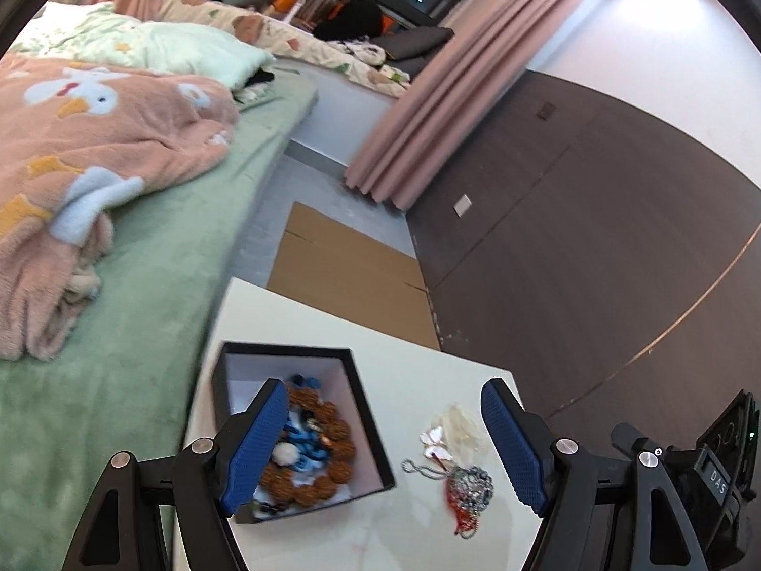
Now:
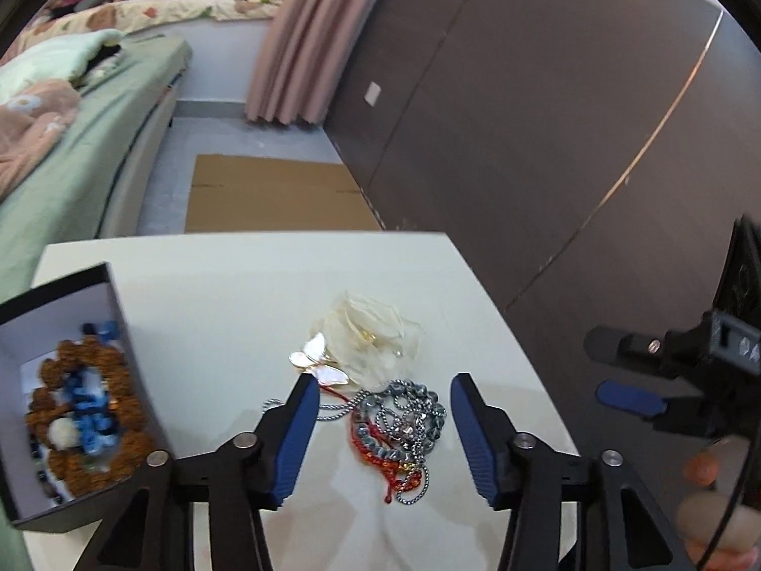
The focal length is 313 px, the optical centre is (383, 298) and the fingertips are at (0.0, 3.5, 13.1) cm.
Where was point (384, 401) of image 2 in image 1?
[465, 475]
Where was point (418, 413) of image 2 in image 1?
[481, 486]
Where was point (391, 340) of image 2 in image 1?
[476, 440]
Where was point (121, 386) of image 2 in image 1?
[343, 433]
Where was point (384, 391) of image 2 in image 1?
[466, 469]
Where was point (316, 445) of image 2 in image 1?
[427, 493]
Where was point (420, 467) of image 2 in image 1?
[476, 517]
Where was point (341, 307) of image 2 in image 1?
[452, 412]
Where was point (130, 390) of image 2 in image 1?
[348, 437]
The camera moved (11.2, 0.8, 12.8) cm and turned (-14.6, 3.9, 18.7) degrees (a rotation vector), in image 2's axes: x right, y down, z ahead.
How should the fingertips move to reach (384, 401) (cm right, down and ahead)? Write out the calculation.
Same point in image 1: (465, 475)
Lens distortion: too large to triangulate
Estimated depth ≈ 20.9 cm
Right of the camera ≈ 0.1 cm
Down from the camera ≈ 7.1 cm
From the fingertips = (right, down, depth) − fingertips = (0.1, 7.1, 20.9) − (0.0, 3.5, 13.1) = (0.1, 3.6, 7.8) cm
Would closing now pinch that exact spot? no
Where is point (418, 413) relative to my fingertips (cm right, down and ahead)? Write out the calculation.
Same point in image 1: (481, 486)
Lens distortion: too large to triangulate
Estimated depth ≈ 21.0 cm
Right of the camera ≈ 2.5 cm
Down from the camera ≈ 8.1 cm
From the fingertips = (right, down, depth) − fingertips = (2.5, 8.1, 21.0) − (0.0, 3.5, 13.1) = (2.5, 4.6, 7.9) cm
Would closing now pinch that exact spot? no
